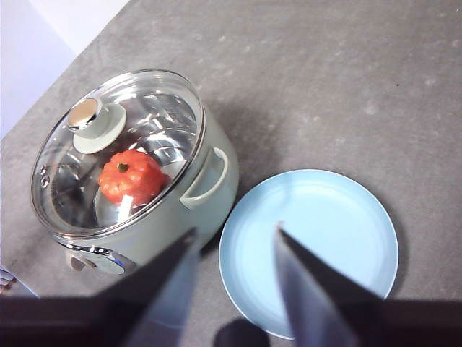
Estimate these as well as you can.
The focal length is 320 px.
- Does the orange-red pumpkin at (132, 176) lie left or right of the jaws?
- Left.
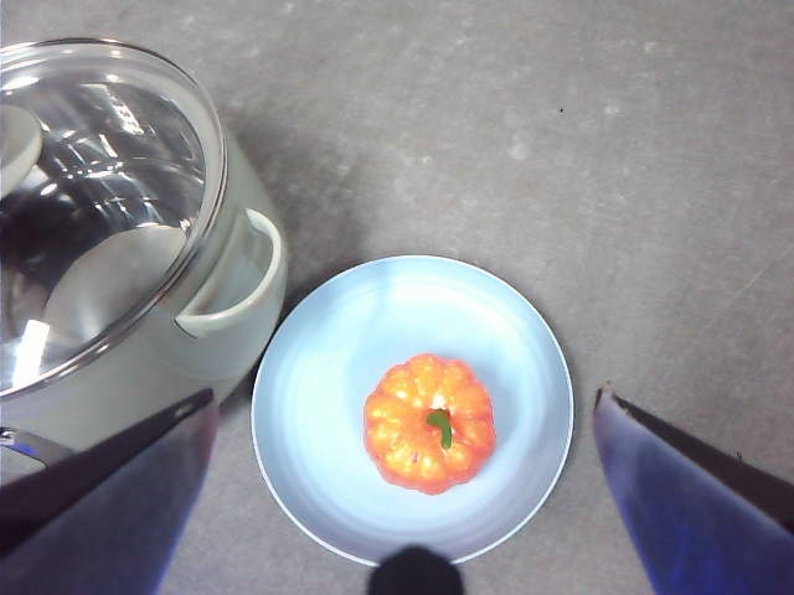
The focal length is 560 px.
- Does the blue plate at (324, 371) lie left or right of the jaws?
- Left.
